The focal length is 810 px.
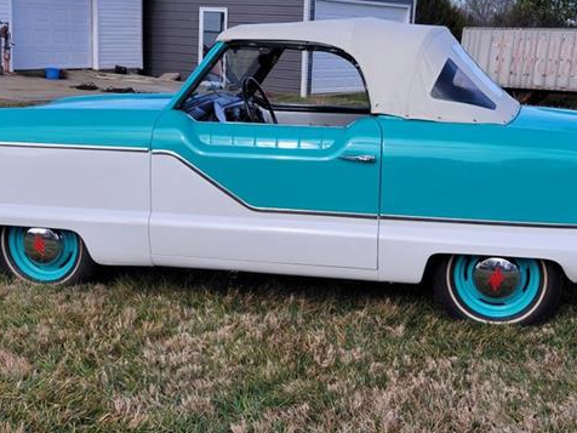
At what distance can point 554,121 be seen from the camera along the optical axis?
4.16m

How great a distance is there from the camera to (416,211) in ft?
12.7

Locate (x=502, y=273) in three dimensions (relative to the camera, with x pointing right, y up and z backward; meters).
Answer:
(1.05, -0.28, -3.94)

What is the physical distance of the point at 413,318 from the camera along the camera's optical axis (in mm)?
4146

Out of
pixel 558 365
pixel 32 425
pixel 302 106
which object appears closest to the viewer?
pixel 32 425

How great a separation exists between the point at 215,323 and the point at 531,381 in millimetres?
1542

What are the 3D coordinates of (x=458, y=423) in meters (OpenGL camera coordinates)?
(0.65, -0.80, -3.09)

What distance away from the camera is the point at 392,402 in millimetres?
3256

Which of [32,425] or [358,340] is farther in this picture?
[358,340]

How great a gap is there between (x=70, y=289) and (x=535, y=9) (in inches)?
1437

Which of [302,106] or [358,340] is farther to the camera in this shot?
[302,106]

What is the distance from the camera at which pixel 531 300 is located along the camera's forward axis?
400cm

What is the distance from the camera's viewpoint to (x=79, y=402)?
323cm

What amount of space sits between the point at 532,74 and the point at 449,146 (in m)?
18.4

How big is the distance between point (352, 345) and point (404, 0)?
20.6 metres

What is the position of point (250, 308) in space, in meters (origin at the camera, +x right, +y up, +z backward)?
(-0.20, -0.49, -4.27)

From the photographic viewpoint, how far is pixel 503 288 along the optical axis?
399cm

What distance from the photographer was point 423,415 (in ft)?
10.3

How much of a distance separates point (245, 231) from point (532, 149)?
1442 mm

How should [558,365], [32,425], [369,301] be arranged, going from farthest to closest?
[369,301] > [558,365] > [32,425]

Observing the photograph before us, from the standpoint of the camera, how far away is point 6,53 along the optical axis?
62.9 ft

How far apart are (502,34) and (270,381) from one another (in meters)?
19.7

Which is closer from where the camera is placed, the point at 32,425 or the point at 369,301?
the point at 32,425
